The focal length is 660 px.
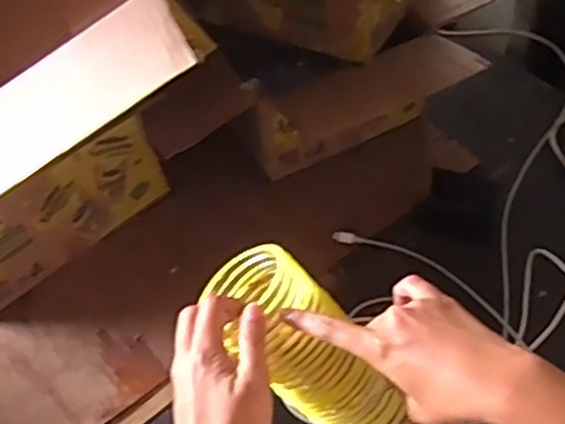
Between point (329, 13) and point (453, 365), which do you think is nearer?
point (453, 365)

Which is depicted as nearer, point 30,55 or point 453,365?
point 453,365

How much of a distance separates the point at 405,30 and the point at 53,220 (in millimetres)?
459

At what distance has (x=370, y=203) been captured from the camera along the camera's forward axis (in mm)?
852

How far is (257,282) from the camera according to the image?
49.2cm

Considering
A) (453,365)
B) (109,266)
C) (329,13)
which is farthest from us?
(109,266)

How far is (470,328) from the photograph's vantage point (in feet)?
1.254

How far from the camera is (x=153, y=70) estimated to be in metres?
0.525

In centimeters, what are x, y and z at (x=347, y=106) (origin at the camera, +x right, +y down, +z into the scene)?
(8.0, -12.8, 80.0)

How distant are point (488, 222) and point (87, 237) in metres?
0.461

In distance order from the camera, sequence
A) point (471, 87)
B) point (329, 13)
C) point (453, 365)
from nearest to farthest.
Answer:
point (453, 365) → point (329, 13) → point (471, 87)

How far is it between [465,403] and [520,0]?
784 mm

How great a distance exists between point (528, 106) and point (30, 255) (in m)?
0.645

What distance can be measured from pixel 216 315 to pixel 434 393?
142 millimetres

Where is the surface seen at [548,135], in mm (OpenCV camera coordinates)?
(349, -101, 831)

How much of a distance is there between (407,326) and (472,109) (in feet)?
1.853

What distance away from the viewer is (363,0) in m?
0.699

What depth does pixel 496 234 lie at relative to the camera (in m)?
0.759

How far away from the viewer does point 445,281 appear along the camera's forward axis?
2.384 ft

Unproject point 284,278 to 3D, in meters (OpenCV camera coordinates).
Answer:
(0.003, 0.047, 0.469)

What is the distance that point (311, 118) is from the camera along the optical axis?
0.812 m

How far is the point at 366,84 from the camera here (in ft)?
2.567
